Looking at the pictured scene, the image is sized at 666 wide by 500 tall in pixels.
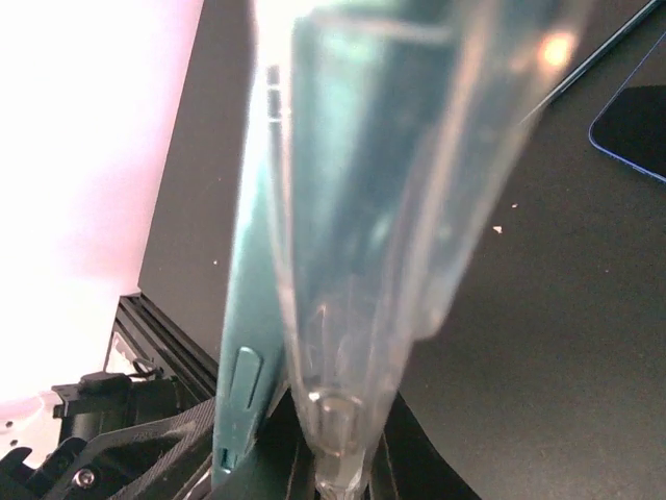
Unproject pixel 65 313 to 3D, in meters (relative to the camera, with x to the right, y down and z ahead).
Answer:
(-0.462, 0.108, 0.707)

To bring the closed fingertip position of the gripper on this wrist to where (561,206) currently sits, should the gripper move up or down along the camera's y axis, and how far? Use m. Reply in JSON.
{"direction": "up", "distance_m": 0.060}

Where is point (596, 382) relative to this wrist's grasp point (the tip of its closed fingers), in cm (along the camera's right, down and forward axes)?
(14.2, 3.8, 12.2)

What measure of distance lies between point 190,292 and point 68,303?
299 millimetres

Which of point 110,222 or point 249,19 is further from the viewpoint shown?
point 110,222

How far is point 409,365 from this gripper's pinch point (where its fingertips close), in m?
0.22

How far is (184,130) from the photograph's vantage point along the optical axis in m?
0.65

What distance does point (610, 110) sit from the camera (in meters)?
0.23

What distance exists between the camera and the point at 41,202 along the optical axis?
2.109ft

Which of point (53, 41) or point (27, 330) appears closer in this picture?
point (53, 41)

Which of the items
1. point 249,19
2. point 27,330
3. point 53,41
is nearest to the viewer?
point 249,19

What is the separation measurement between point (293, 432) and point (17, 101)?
0.74 meters

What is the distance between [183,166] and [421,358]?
1.644 feet

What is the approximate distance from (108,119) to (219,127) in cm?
24.5

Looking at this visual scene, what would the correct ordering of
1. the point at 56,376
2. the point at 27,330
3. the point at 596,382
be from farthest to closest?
the point at 56,376 → the point at 27,330 → the point at 596,382

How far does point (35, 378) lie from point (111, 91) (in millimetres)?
510

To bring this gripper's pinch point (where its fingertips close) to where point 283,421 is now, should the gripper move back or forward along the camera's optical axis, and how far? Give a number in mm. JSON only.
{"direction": "back", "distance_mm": 28}

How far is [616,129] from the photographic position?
0.22m

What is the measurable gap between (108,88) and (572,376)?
2.453 ft

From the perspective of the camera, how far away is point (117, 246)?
0.73m

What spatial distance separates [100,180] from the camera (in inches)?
27.19

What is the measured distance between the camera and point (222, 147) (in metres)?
0.56

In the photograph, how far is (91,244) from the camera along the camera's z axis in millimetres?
707

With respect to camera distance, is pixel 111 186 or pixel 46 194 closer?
pixel 46 194

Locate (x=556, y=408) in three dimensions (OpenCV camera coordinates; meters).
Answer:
(0.130, 0.090, 0.230)

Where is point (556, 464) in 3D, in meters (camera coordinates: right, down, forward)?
(0.128, 0.120, 0.227)

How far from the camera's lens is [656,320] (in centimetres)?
20.3
